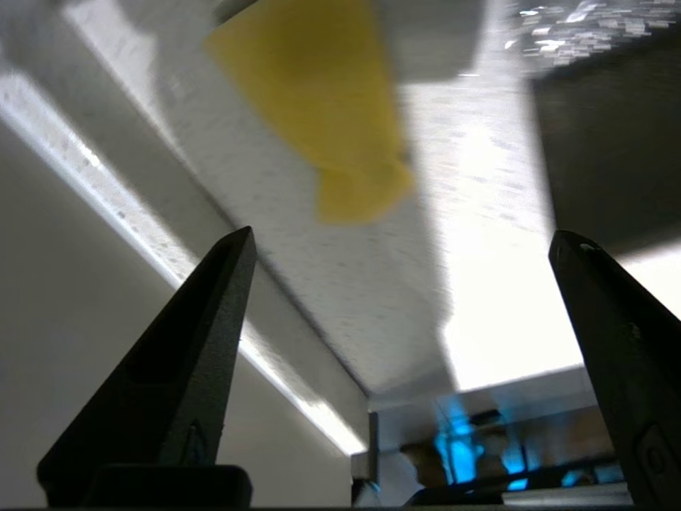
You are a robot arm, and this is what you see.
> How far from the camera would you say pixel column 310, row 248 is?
10.1 inches
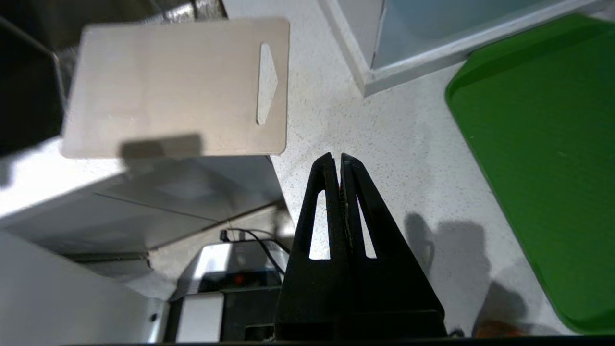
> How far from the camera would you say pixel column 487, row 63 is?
18.5 inches
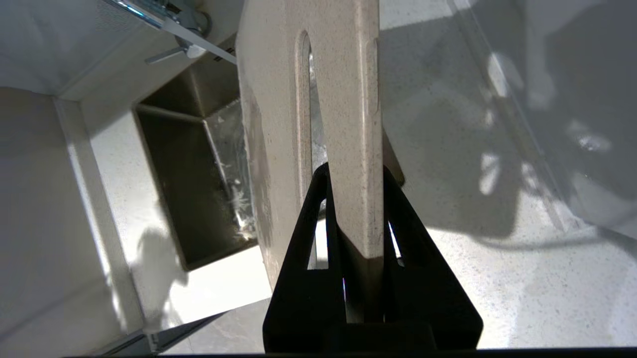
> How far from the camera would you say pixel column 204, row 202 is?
33.0 inches
